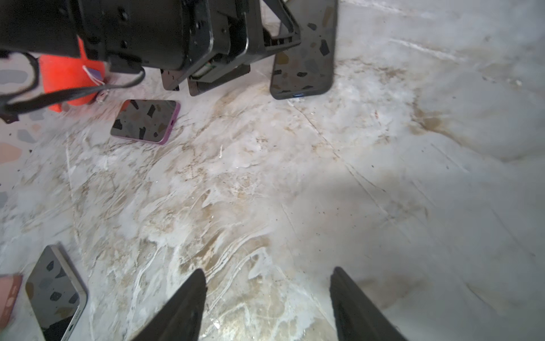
Question: Which one is deeper in the image, the point at 316,209 or the purple phone at 146,120?
Answer: The purple phone at 146,120

Question: what depth is the point at 301,139 at
A rough figure will do.
Answer: Approx. 206 mm

Question: how far away is the point at 132,248 from the camera in this shot
A rough figure will do.
Answer: Approx. 252 mm

Question: What depth would a depth sensor at the camera report for the point at 439,96? A rough figure will do.
Answer: Approx. 167 mm

Question: Along the viewing direction, how far away is the point at 310,58? A rough figure will do.
Answer: Approx. 224 mm

Question: Can you tell how far the point at 250,140 is from the camera? A rough figure will do.
Answer: Approx. 232 mm

Question: Depth of the point at 201,236 from the viewer? A rough figure will do.
Answer: Approx. 217 mm

